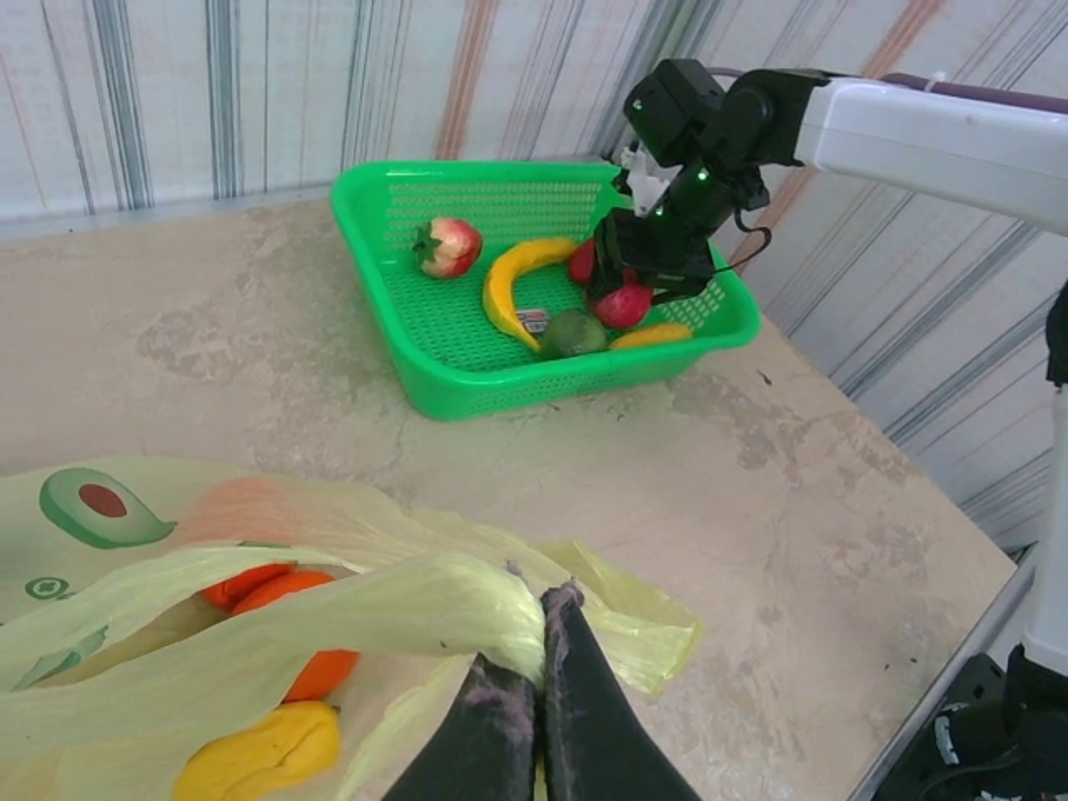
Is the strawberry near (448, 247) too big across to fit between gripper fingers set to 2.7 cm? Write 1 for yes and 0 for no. 1
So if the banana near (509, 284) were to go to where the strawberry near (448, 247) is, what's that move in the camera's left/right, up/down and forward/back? left: 5.7 cm, up: 2.9 cm and back: 3.1 cm
